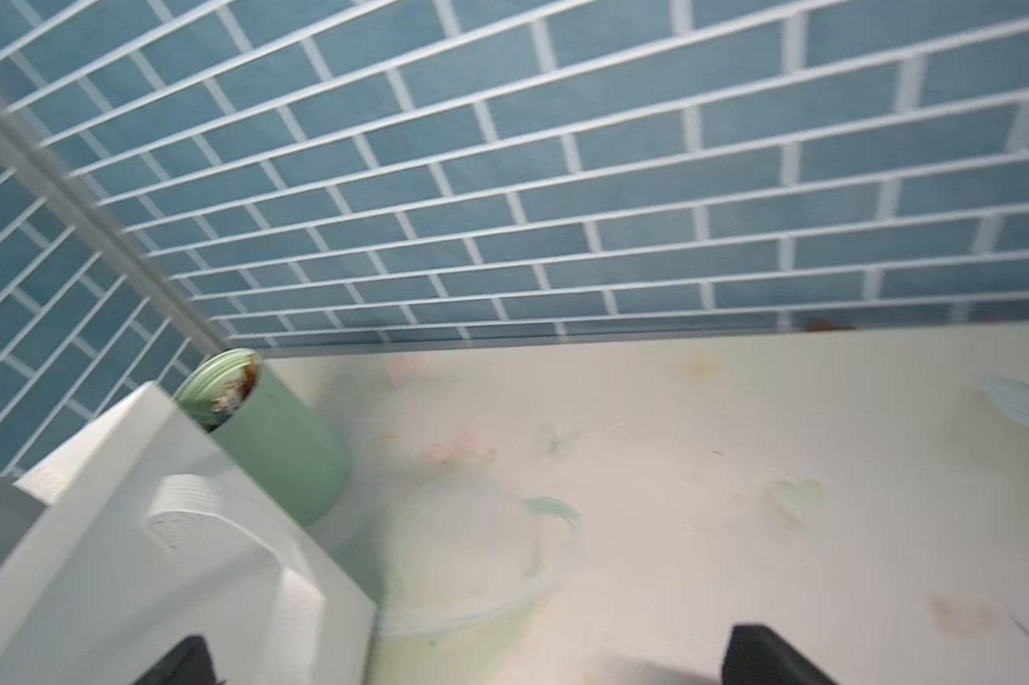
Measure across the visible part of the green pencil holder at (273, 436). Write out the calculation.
Actual span ≈ 18.9 cm
Edge pixels: (203, 364), (337, 498)
Span in the image = √((337 - 203)² + (498 - 364)²) = 190 px
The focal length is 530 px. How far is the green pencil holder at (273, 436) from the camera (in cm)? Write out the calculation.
Distance from the camera = focal length × actual span / span in the image = 530 × 18.9 / 190 = 52.7 cm
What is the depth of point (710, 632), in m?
0.365
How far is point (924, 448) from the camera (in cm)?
38.3
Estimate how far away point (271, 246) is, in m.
0.664
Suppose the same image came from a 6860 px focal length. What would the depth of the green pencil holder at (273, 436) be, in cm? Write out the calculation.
Distance from the camera = focal length × actual span / span in the image = 6860 × 18.9 / 190 = 682.4 cm
